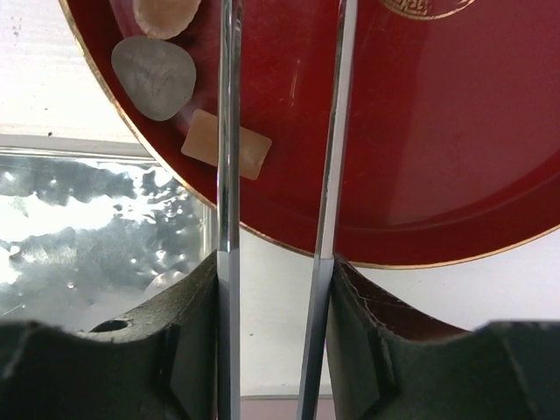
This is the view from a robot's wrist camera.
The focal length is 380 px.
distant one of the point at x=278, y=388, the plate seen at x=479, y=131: The point at x=278, y=388
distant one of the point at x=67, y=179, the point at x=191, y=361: The point at x=67, y=179
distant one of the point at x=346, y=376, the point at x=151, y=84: The point at x=151, y=84
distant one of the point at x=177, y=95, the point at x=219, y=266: The point at x=177, y=95
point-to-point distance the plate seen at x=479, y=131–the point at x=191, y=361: 182 millimetres
